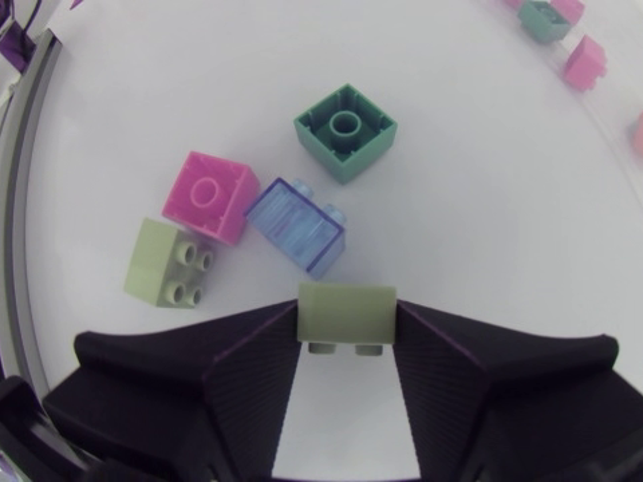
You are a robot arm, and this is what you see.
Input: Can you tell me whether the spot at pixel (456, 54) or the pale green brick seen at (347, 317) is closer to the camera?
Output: pale green brick seen at (347, 317)
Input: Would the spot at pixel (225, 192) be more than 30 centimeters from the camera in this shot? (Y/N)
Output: N
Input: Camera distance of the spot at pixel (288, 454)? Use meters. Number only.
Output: 0.112
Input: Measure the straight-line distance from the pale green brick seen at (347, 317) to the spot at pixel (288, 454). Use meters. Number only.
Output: 0.081
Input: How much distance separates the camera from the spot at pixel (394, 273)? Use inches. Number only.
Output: 5.0
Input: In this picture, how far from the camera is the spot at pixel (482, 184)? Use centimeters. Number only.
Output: 13.0
